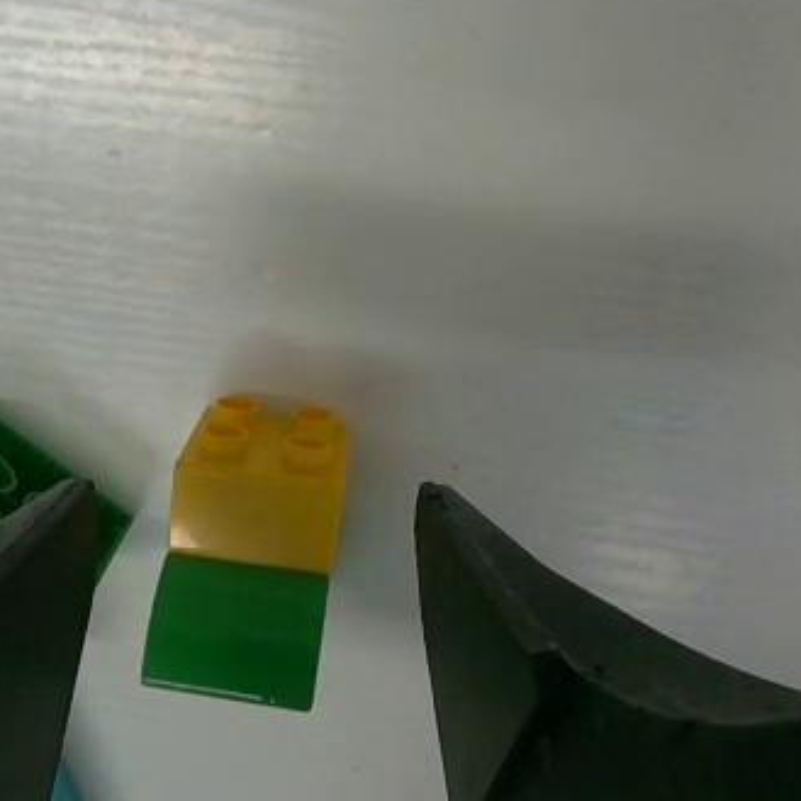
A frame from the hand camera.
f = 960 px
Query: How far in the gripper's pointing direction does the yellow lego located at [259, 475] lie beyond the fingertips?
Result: Around 1.9 cm forward.
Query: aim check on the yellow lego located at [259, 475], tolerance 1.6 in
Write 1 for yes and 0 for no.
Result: 1
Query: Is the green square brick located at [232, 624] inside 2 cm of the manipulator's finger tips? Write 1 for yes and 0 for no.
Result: 0
